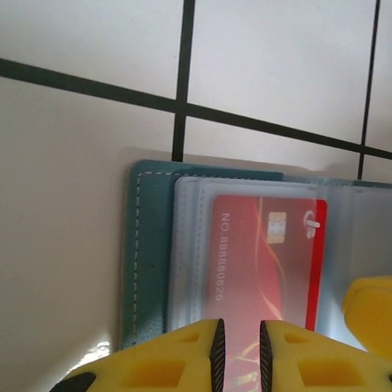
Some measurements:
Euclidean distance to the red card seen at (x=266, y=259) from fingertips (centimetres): 3.0
